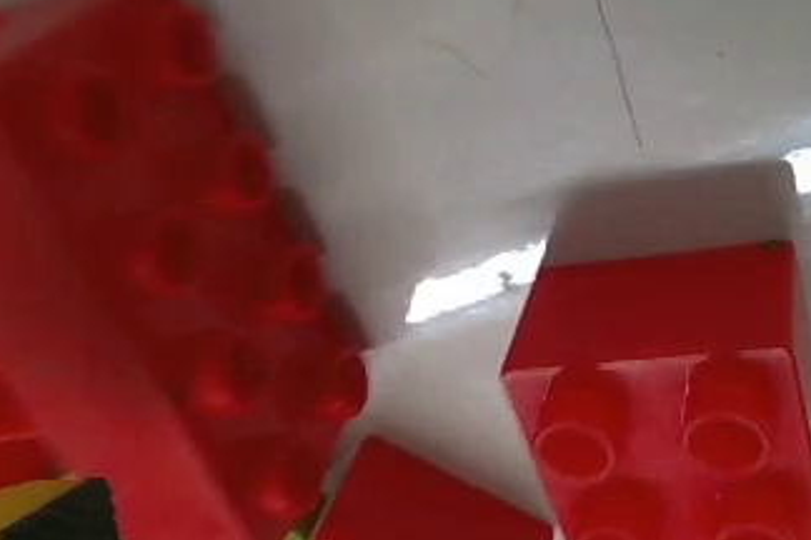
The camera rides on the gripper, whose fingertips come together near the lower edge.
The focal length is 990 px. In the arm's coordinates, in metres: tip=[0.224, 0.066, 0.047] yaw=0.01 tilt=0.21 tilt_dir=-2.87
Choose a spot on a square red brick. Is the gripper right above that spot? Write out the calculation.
Square red brick: pixel (674, 418)
Where the gripper would land: (586, 443)
Error right in the image: about 0.009 m
Error up in the image: about 0.002 m
Image right, in the arm's axes = (cos(yaw), sin(yaw)) = (cos(0.01), sin(0.01)) = (1.000, 0.010)
Image up, in the arm's axes = (-sin(yaw), cos(yaw)) = (-0.010, 1.000)
Move = error right * image right + error up * image up = 0.009 * (1.000, 0.010) + 0.002 * (-0.010, 1.000) = (0.009, 0.002) m
Target = tip + move = (0.224, 0.066) + (0.009, 0.002) = (0.233, 0.068) m
Distance to move = sqrt(0.009^2 + 0.002^2) = 0.009 m
Lined up (within 0.02 m)? 0.009 < 0.02, so yes
